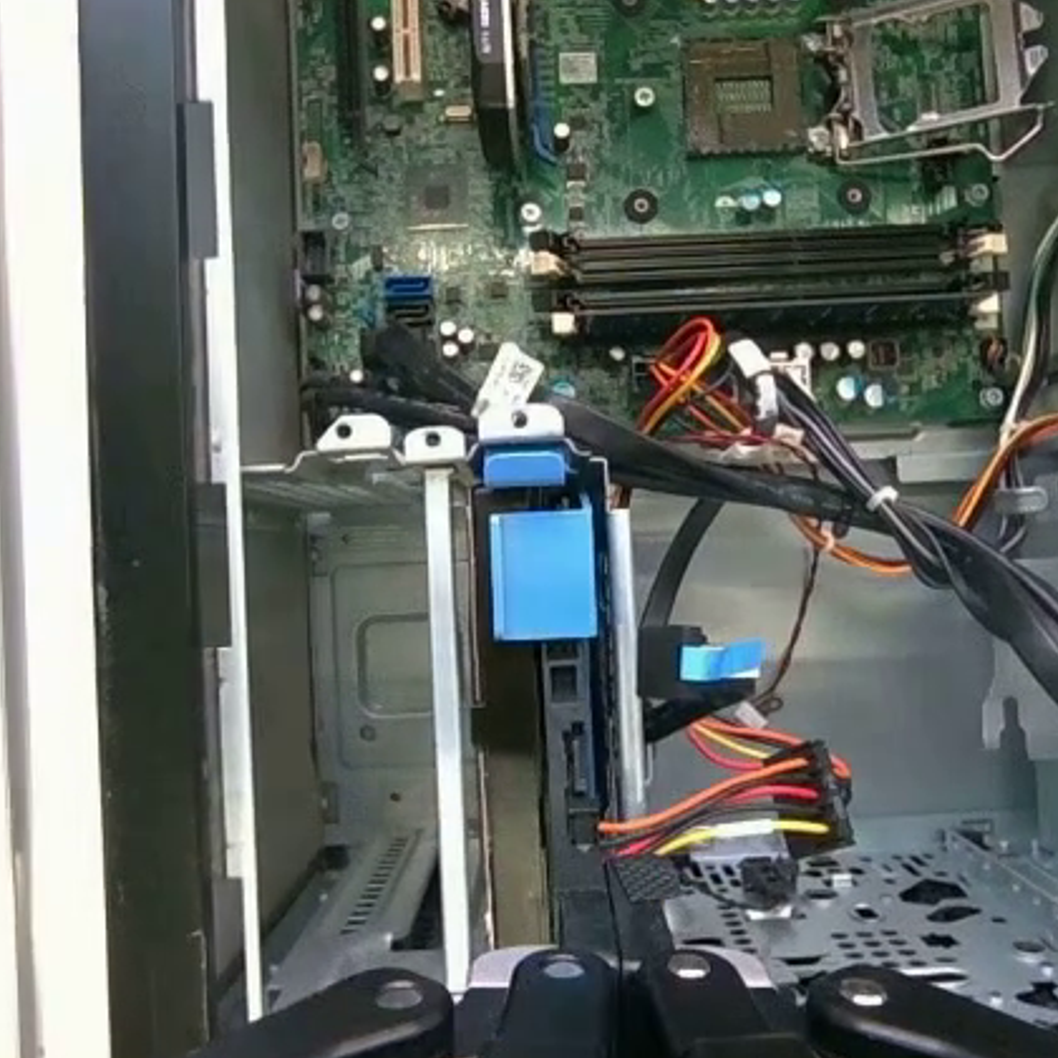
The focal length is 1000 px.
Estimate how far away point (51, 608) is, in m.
0.366
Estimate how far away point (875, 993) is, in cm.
10.9
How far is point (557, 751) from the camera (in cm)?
20.8
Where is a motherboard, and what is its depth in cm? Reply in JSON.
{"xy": [568, 104], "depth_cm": 35.3}
